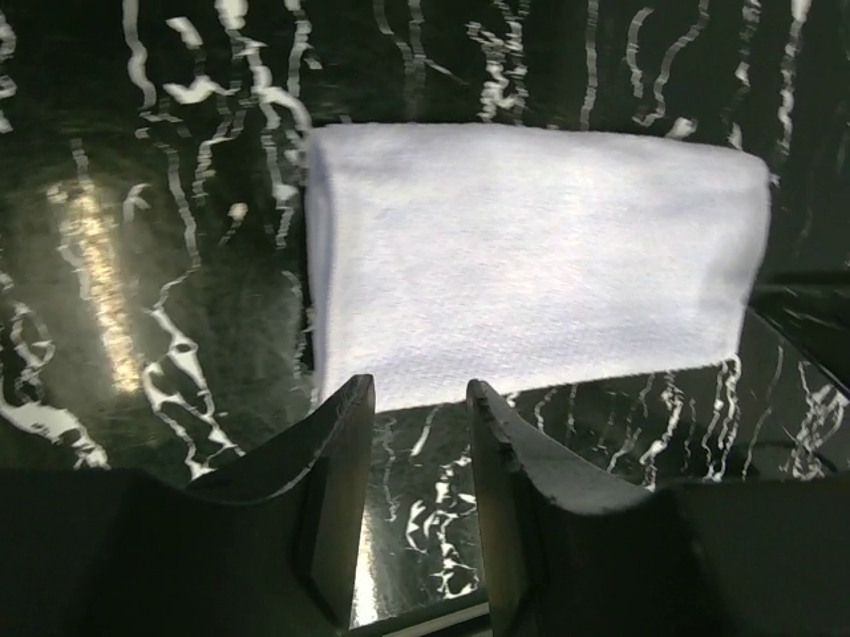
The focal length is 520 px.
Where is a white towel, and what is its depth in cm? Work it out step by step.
Pixel: (514, 258)
Edge pixels: (537, 129), (537, 386)
Apparent size = 386 - 129 = 257 px
Real size ≈ 12.7 cm
Depth = focal length * real size / apparent size = 520 * 12.7 / 257 = 25.7 cm
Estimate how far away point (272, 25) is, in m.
0.20
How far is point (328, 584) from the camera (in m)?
0.09
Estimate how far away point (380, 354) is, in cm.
23.8
